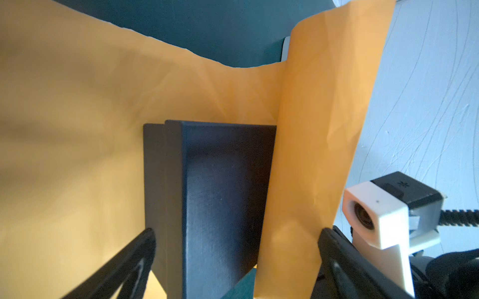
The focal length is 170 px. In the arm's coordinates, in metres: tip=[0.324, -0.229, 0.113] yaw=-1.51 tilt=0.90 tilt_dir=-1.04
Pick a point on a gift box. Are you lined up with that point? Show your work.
Gift box: pixel (222, 196)
Spot straight below the gripper: (212, 225)
Offset right in the picture ≈ 0.009 m
Offset up in the picture ≈ 0.015 m
Picture right, in the arm's axes = (cos(yaw), sin(yaw)) = (cos(-1.51), sin(-1.51)) = (0.061, -0.998)
Picture up, in the arm's axes = (-sin(yaw), cos(yaw)) = (0.998, 0.061)
Move = offset right * picture right + offset up * picture up = 0.009 * (0.061, -0.998) + 0.015 * (0.998, 0.061) = (0.016, -0.008) m
Goal = tip + move = (0.324, -0.229) + (0.016, -0.008) = (0.340, -0.237) m
Length of the move = sqrt(0.016^2 + (-0.008)^2) = 0.018 m
Lined up (within 0.02 m)? 0.018 < 0.02, so yes
